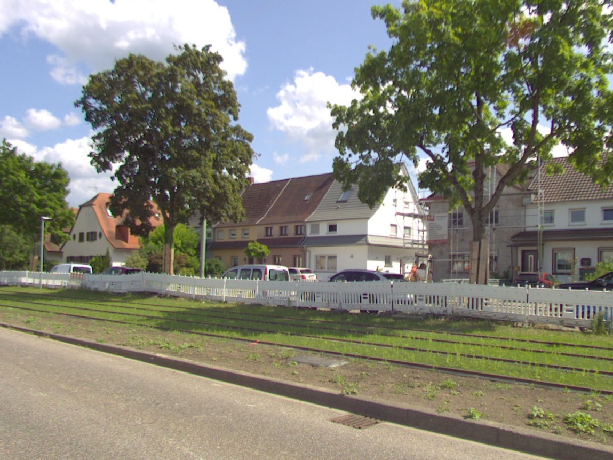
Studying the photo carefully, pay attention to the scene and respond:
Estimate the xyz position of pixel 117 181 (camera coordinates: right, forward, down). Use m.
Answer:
(-10.23, 29.58, -2.56)

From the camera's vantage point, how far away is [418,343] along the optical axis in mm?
11016

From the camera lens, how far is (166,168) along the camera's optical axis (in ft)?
87.6

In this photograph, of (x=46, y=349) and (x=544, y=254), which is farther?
(x=544, y=254)

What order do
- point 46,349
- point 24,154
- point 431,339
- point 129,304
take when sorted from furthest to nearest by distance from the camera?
point 24,154 → point 129,304 → point 431,339 → point 46,349

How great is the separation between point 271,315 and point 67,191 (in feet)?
95.2

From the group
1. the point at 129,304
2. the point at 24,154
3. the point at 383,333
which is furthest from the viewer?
the point at 24,154

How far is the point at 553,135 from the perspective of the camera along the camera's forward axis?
1578cm

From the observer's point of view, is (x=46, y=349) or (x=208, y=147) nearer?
(x=46, y=349)

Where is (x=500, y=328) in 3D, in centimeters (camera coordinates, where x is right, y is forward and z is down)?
(503, 1346, 248)

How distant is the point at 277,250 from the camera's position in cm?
4700

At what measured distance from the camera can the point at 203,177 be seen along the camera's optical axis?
24.7 metres

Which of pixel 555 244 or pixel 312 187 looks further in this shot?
pixel 312 187

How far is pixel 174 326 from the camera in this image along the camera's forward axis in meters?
14.1

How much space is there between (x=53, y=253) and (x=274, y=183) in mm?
34835

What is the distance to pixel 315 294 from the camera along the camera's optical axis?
773 inches

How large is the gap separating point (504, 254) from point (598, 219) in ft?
19.0

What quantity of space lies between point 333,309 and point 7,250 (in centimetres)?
6178

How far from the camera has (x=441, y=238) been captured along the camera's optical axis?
115ft

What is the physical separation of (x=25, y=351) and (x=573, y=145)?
15127 millimetres

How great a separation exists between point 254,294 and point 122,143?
35.2ft

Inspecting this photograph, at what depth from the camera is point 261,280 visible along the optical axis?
2113 cm

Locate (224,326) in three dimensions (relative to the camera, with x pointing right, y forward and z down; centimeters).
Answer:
(-214, 1395, 246)
